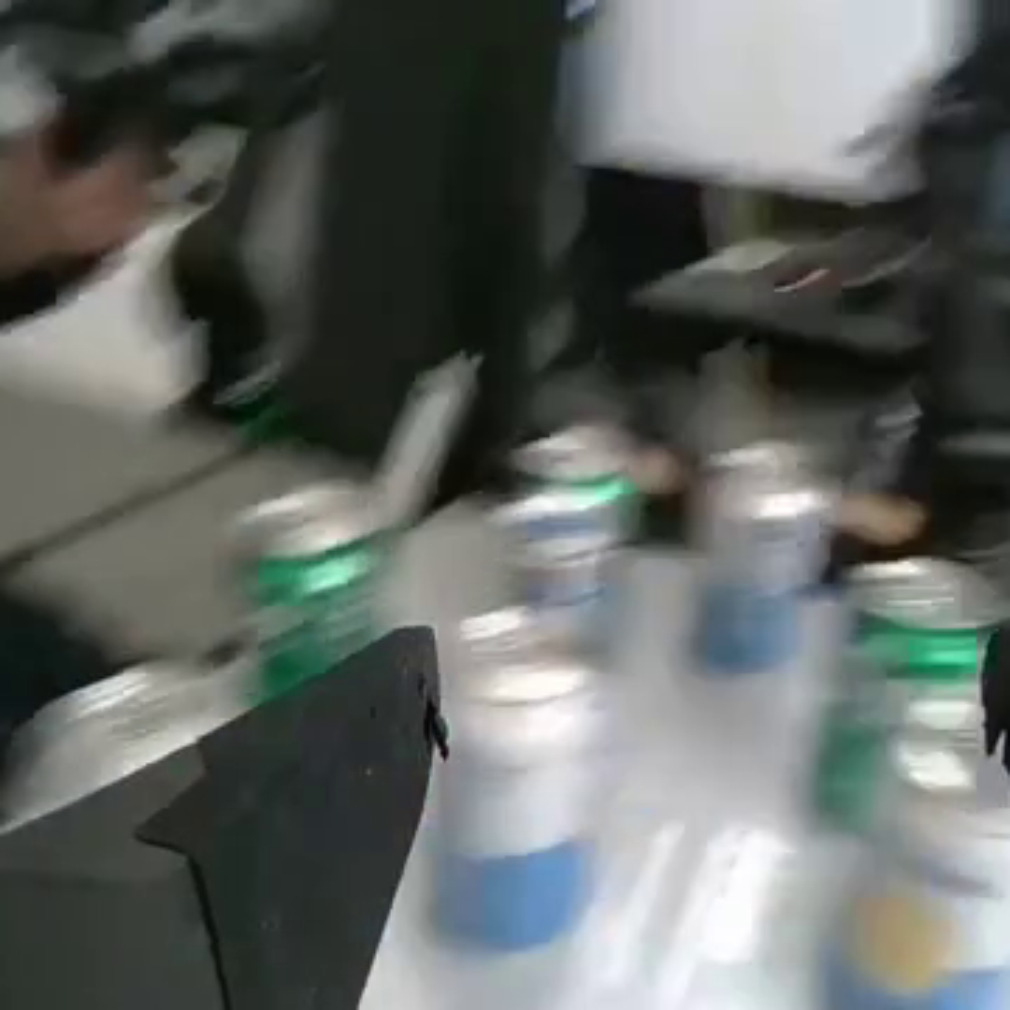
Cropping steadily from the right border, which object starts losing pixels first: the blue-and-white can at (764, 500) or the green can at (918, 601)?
The green can.
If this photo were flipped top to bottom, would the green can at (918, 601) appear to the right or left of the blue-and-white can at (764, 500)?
Right.
